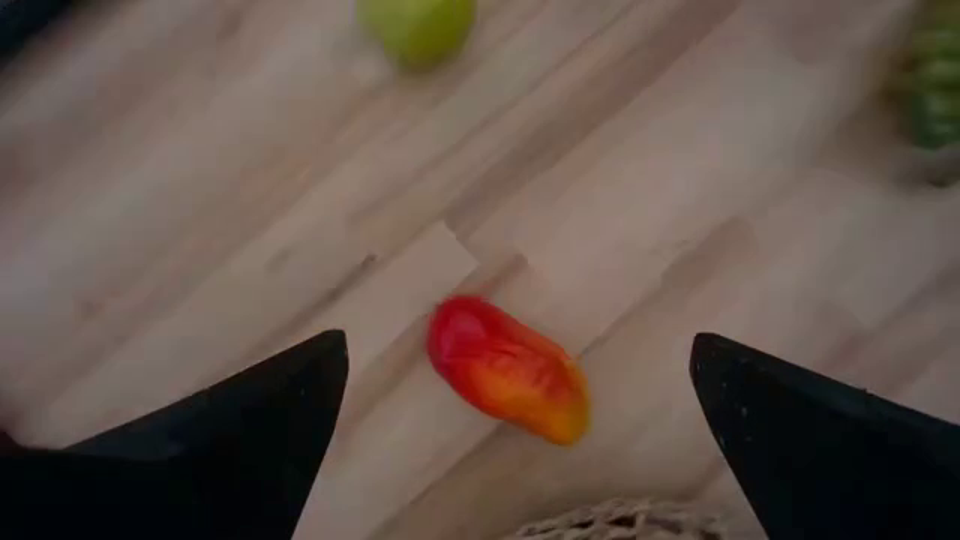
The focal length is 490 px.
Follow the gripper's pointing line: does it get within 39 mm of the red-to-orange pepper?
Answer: no
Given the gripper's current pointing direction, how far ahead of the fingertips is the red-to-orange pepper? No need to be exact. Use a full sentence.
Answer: Looking down the gripper's axis, the fingertips are behind the red-to-orange pepper by 154 mm.
